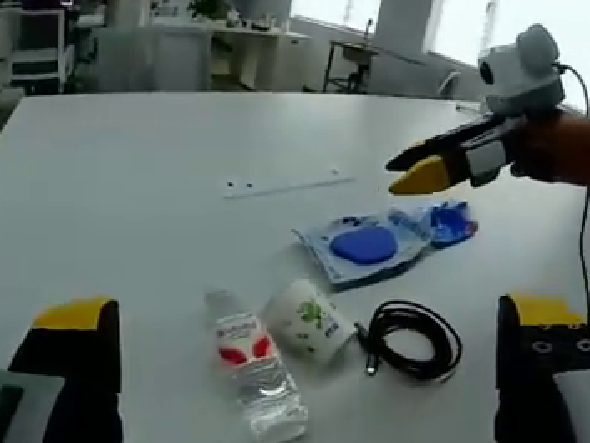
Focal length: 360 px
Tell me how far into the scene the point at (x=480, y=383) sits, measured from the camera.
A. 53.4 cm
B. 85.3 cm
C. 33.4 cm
C
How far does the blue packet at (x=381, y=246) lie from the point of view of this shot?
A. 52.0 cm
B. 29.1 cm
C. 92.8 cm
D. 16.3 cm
A
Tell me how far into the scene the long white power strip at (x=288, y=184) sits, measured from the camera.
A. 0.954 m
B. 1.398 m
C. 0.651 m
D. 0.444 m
C
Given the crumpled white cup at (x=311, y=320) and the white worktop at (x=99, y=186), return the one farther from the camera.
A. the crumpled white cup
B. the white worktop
B
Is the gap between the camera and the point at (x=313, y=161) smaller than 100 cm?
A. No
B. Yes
B
